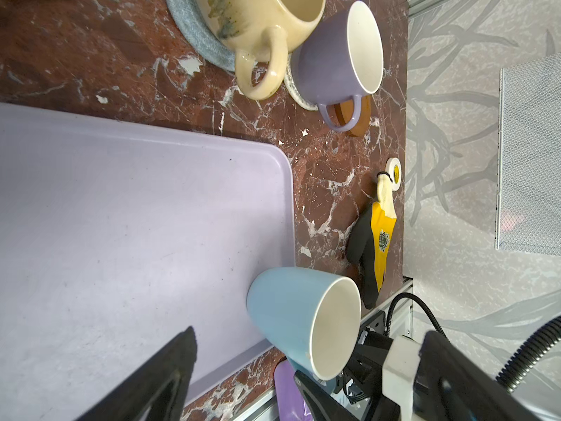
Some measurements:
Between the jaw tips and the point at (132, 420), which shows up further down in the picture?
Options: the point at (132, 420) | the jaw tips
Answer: the point at (132, 420)
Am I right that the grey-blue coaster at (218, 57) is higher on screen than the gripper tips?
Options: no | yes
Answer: yes
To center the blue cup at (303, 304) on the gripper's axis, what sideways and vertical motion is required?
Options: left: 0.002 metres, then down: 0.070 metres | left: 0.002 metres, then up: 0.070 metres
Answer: left: 0.002 metres, then down: 0.070 metres
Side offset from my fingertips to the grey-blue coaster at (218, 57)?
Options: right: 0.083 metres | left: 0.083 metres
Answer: left: 0.083 metres
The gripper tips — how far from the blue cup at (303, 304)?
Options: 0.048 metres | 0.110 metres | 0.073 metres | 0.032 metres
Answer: 0.110 metres
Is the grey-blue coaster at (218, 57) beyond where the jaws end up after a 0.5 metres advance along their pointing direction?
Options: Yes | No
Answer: No
